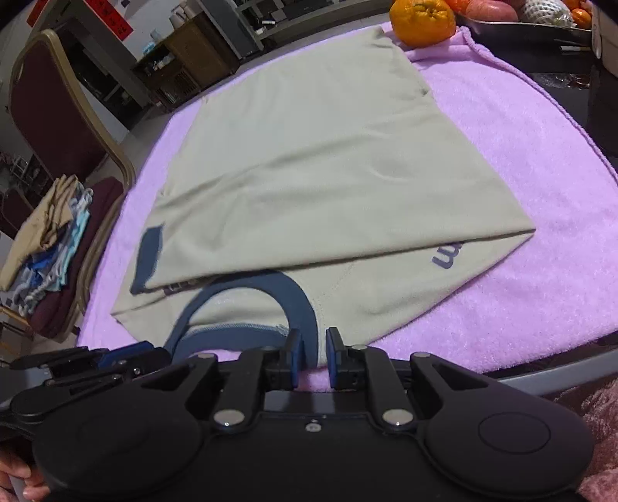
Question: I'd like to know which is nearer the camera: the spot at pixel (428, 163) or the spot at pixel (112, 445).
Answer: The spot at pixel (112, 445).

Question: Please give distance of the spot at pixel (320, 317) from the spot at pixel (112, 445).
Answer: About 15.4 centimeters.

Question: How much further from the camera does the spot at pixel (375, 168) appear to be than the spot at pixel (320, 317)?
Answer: About 3.6 centimeters.

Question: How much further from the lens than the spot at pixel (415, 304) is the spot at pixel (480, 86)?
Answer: About 6.6 centimeters.

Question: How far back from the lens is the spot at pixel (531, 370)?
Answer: About 11.9 centimeters.

